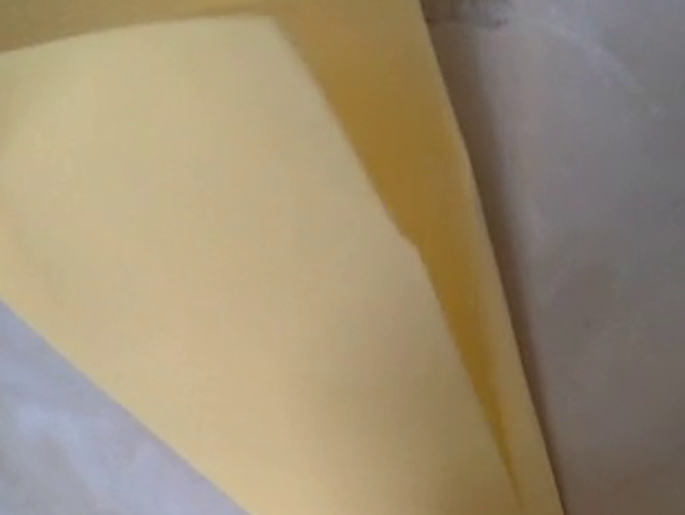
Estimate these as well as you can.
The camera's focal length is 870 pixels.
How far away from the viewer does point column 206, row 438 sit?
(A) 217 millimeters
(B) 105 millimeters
(B)
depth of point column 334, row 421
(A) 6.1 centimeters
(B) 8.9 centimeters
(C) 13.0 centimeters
(B)
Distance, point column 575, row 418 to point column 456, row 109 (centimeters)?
2.7 centimeters
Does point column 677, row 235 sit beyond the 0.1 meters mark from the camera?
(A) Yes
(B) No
(B)
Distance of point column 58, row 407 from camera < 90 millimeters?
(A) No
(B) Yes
(A)
